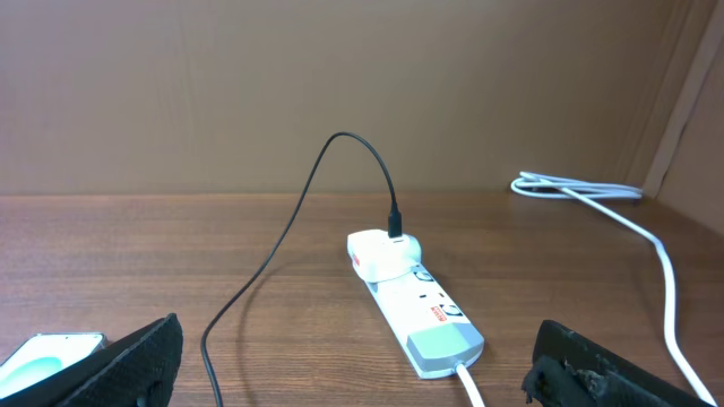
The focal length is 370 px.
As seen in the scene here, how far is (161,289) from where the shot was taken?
39.3 centimetres

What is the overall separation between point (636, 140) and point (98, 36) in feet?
2.829

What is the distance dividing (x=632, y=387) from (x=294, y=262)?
1.319 ft

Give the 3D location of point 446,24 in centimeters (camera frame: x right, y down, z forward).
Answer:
(12.8, -26.0, 53.1)

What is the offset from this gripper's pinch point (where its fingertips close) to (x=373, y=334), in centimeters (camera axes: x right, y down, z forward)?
(1.4, 8.7, 24.4)

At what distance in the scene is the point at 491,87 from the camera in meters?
0.574

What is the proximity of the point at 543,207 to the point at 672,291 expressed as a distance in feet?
0.771

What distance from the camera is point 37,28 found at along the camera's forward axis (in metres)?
0.510

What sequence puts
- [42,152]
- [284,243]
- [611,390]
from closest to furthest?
[611,390]
[284,243]
[42,152]

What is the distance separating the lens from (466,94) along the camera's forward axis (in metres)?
0.577

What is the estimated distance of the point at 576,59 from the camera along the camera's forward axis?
560mm

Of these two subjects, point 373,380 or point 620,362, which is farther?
point 373,380

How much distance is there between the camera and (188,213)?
561 millimetres

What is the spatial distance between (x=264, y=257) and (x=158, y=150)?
0.295 m

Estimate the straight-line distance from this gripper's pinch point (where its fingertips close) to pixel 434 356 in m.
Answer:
0.219

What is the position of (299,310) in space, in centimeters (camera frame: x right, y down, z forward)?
(-5.9, 10.8, 36.6)

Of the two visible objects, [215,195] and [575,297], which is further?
[215,195]

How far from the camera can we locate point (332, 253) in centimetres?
46.1

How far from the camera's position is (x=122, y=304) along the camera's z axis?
0.372m

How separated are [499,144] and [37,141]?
0.750 m

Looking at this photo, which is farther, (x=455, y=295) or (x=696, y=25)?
(x=696, y=25)

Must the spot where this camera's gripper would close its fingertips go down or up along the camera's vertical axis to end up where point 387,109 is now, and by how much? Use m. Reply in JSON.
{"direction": "up", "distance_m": 0.183}

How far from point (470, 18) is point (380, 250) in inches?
15.03

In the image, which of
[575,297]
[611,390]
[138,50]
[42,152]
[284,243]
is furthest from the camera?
[42,152]

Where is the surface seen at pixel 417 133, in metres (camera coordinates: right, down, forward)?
(0.098, -0.113, 0.602)

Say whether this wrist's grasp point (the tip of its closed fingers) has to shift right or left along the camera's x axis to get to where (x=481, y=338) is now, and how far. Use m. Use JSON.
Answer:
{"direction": "right", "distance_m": 0.104}

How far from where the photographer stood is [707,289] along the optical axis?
39.8 cm
